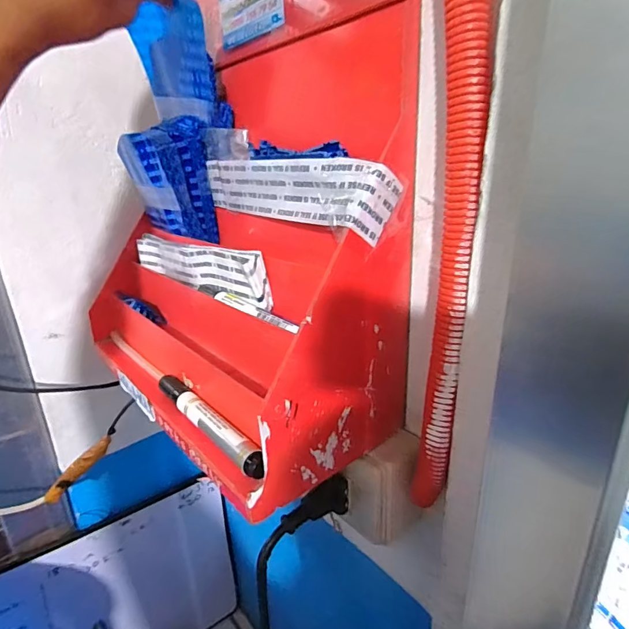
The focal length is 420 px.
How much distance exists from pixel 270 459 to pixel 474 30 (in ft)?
0.771

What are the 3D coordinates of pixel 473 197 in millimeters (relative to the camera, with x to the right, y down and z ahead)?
(78, -58, 209)

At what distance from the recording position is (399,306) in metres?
0.279

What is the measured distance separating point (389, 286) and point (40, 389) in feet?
1.388

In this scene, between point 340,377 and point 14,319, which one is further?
point 14,319

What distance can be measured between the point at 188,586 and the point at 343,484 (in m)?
0.489

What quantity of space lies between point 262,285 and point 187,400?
0.100m

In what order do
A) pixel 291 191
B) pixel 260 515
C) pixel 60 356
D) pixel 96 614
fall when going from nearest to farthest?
pixel 260 515 → pixel 291 191 → pixel 60 356 → pixel 96 614

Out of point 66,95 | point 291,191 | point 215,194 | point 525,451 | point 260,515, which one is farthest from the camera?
point 66,95

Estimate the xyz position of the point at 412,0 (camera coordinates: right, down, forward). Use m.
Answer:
(0.052, -0.166, 0.224)

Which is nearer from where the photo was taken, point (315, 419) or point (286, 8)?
point (315, 419)

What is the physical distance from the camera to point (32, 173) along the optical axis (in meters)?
0.417

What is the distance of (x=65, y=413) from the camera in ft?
1.623

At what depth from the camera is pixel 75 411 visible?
50.0cm

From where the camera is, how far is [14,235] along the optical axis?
16.55 inches

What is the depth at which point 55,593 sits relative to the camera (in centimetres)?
54.9

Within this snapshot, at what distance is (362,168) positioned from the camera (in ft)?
0.784

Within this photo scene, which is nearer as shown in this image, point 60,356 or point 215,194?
point 215,194

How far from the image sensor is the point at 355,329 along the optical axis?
257 millimetres

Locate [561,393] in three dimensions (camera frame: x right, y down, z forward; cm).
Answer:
(10.3, 3.3, 17.7)

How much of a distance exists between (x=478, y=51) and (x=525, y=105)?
0.131ft

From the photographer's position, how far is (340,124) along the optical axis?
35.6cm

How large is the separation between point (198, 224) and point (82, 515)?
16.86 inches
